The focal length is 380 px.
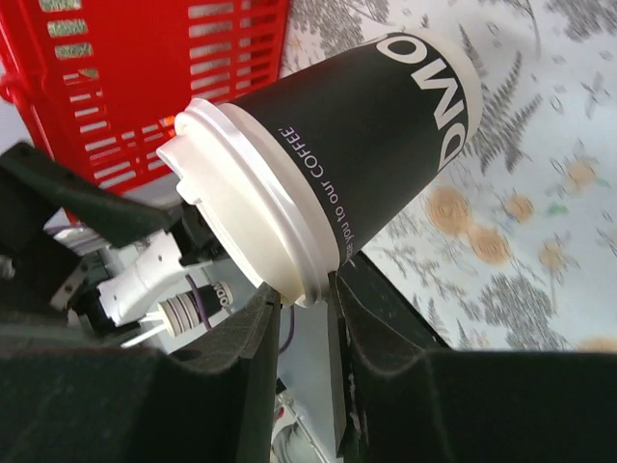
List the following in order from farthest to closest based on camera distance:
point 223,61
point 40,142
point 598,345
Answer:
point 223,61, point 40,142, point 598,345

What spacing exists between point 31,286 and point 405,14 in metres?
0.32

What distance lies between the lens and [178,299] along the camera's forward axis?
0.84 metres

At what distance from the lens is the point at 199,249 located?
43.1 centimetres

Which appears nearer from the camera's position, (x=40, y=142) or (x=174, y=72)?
(x=40, y=142)

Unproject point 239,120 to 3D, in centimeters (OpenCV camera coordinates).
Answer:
(-2.1, -3.6, 11.7)

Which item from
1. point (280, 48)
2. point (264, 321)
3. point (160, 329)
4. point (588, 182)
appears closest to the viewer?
point (264, 321)

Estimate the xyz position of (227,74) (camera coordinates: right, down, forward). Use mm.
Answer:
(-79, -155, 364)

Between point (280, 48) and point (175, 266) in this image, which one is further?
point (175, 266)

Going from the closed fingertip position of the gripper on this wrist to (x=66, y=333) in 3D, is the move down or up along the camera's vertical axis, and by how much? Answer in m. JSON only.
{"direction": "down", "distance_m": 0.031}

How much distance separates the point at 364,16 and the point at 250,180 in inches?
9.92

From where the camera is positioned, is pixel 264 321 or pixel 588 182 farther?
pixel 588 182

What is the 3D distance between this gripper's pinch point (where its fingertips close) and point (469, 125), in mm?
95

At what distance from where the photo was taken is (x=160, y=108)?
1.108ft

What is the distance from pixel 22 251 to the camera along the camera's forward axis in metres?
0.26

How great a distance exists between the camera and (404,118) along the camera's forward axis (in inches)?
5.31

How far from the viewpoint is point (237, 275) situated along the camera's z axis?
2.642 feet

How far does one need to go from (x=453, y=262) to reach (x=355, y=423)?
272 mm

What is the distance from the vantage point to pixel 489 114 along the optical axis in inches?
9.62

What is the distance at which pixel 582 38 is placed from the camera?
0.19 metres

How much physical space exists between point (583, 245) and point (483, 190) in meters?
0.07

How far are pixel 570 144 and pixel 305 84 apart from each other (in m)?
0.17

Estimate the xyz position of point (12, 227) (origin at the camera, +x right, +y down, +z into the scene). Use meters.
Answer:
(-0.196, -0.006, 0.248)

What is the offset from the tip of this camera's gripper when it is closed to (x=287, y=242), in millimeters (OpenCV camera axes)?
(-5, -17, -37)

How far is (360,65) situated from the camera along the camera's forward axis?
14.0cm

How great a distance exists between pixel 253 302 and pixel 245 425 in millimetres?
51

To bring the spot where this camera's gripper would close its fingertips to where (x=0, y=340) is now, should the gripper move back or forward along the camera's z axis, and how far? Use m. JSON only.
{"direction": "forward", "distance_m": 0.044}
